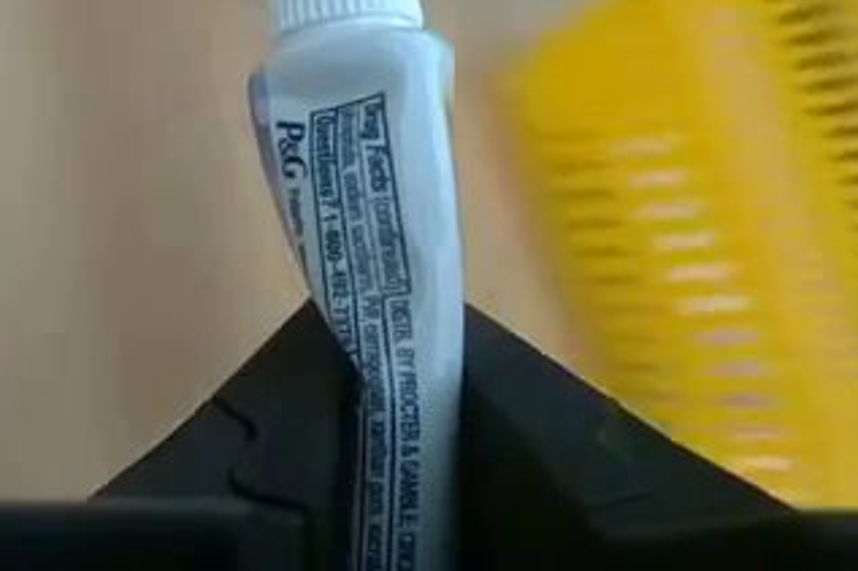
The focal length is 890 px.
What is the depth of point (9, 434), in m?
0.128
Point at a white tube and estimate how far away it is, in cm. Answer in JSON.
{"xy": [353, 87], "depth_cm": 8.7}
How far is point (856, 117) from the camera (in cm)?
24.4
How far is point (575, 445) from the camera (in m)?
0.068
